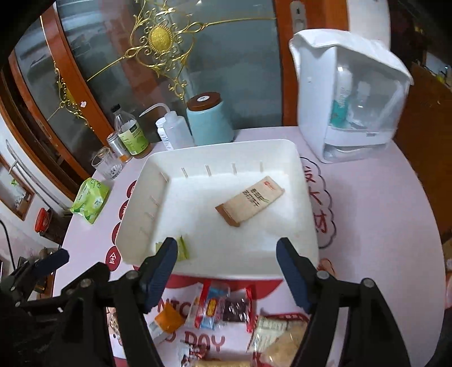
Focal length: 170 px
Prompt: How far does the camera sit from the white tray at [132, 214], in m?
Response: about 0.296 meters

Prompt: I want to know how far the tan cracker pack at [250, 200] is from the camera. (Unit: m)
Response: about 0.332 meters

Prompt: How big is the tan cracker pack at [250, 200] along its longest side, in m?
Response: about 0.129 meters

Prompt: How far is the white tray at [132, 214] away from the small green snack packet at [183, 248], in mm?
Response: about 117 millimeters

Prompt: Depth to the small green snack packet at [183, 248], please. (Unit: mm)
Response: about 306 millimeters

